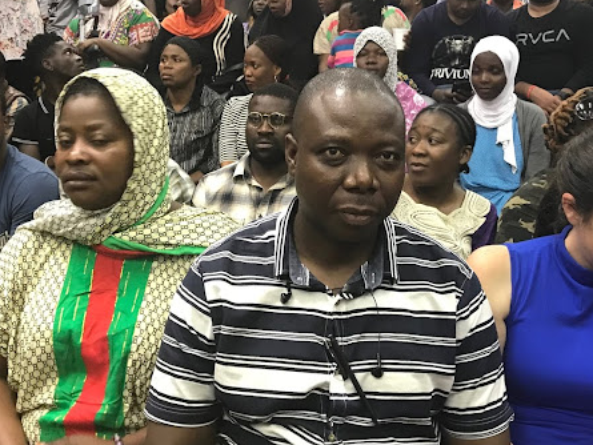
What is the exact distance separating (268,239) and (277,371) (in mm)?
210

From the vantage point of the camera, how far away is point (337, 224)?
1.26 m

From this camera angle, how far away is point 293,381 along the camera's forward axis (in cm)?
126

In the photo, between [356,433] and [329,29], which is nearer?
[356,433]

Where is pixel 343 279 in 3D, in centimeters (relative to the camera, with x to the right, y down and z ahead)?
(7, 9, 132)

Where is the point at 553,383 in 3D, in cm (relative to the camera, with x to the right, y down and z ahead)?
(47, 29, 155)

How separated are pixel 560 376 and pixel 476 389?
0.32 metres

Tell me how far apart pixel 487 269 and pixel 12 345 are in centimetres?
94

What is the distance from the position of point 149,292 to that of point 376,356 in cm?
59

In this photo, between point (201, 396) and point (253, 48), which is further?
point (253, 48)

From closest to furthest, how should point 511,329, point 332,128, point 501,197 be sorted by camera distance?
point 332,128 < point 511,329 < point 501,197

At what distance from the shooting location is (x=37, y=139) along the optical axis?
415cm

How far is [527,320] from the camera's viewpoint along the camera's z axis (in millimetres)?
1586

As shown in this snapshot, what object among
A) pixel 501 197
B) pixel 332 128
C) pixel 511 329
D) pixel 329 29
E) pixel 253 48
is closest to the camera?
pixel 332 128

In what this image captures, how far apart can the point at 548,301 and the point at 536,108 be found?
7.76ft

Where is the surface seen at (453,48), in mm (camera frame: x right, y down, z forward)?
(811, -898, 4336)

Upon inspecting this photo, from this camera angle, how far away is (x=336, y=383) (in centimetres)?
125

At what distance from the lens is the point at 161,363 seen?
1.31 meters

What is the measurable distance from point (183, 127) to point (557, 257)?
265 centimetres

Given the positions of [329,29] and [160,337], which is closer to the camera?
[160,337]

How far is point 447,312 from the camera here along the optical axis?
1286 mm

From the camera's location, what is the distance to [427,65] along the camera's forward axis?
14.9 ft

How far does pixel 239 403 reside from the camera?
50.3 inches
